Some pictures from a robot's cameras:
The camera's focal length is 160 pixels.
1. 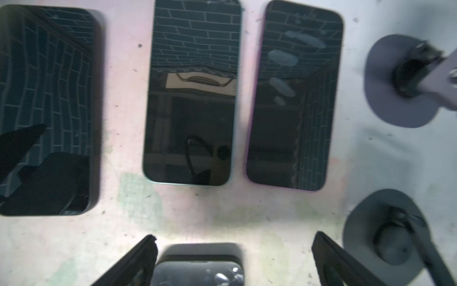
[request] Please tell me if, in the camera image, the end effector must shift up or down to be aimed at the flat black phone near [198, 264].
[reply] down
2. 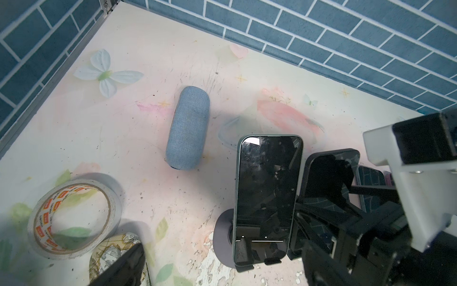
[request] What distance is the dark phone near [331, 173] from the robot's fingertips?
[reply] 169 mm
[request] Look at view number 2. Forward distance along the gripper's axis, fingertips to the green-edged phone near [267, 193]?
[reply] 75 mm
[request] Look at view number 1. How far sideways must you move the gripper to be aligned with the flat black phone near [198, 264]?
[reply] 25 mm to the left
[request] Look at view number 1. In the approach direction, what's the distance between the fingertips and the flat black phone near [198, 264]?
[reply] 12 mm
